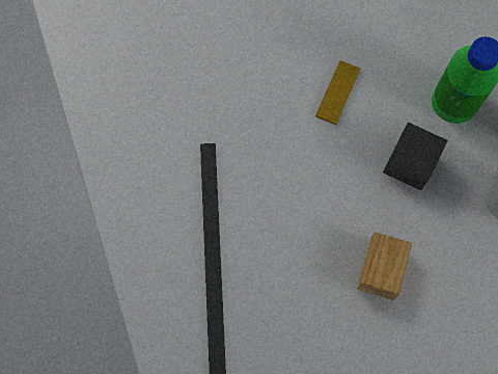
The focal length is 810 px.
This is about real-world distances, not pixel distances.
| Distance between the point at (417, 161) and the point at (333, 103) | 12.0 cm |
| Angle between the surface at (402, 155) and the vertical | 89° |
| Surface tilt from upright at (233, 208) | 90° |
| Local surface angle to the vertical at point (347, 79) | 90° |
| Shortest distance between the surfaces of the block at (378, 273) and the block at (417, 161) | 6.7 cm |
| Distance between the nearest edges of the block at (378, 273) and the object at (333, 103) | 13.2 cm |
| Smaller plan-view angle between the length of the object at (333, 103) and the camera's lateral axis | 66° |
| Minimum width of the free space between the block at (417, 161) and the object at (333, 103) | 6.7 cm |
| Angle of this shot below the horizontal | 71° |
